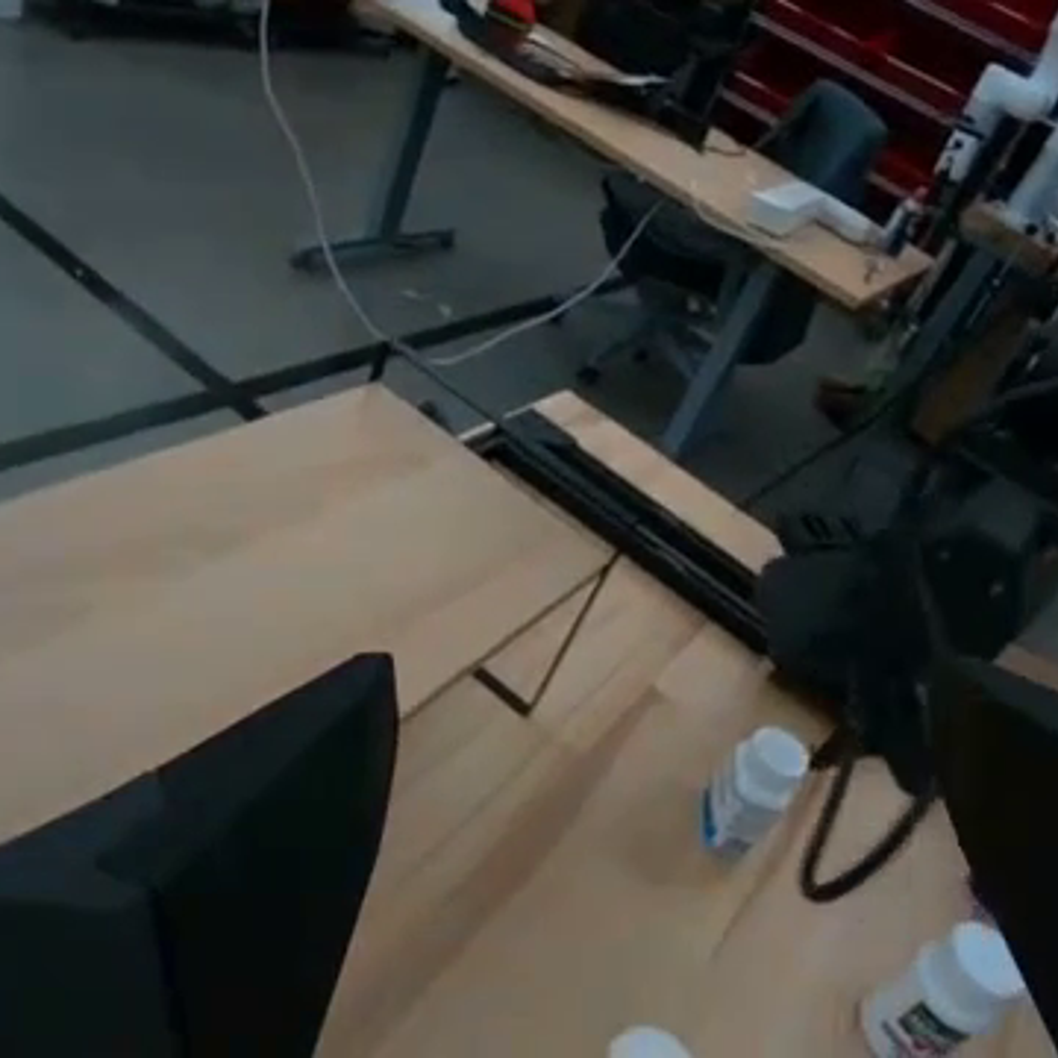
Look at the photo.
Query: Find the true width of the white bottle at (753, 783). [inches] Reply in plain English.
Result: About 1.8in.
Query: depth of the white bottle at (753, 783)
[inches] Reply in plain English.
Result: 23.5in.
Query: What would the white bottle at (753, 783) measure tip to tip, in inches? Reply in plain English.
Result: 3.7in.
